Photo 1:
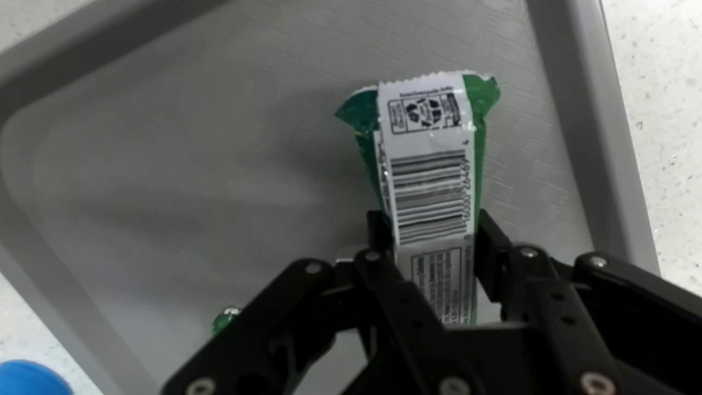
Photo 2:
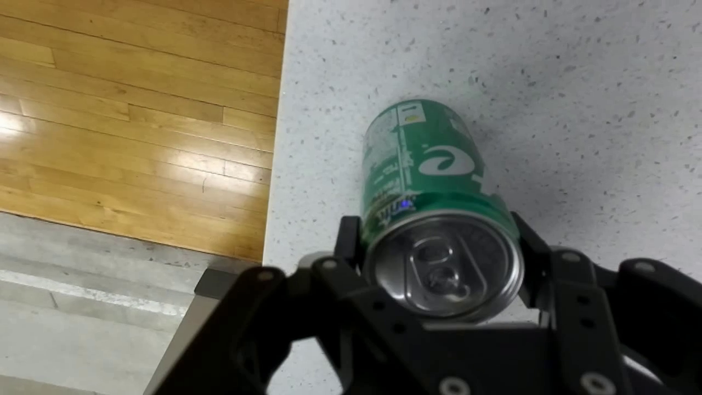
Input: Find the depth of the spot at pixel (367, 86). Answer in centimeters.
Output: Looks like 20.7 cm.
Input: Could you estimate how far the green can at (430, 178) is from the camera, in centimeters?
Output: 14.0 cm, roughly.
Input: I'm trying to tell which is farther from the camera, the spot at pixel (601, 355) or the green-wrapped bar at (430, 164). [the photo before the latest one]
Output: That would be the green-wrapped bar at (430, 164).
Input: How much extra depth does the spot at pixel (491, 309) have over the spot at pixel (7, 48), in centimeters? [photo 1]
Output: 5.0 cm, approximately.
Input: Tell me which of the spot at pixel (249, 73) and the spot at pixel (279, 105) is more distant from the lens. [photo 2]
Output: The spot at pixel (249, 73) is farther.
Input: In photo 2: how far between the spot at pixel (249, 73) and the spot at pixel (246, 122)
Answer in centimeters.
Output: About 14.6 cm apart.
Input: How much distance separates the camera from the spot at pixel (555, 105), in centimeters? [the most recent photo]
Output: Its depth is about 20.5 cm.
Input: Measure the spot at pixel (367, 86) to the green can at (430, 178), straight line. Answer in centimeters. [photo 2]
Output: ~8.6 cm
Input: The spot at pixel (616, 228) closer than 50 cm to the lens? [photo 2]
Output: yes
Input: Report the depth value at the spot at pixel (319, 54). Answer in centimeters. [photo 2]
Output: Its depth is about 20.0 cm.
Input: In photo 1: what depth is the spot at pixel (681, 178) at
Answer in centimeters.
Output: Around 18.9 cm.
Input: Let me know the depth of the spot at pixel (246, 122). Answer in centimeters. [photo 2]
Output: The spot at pixel (246, 122) sits about 116.6 cm away.
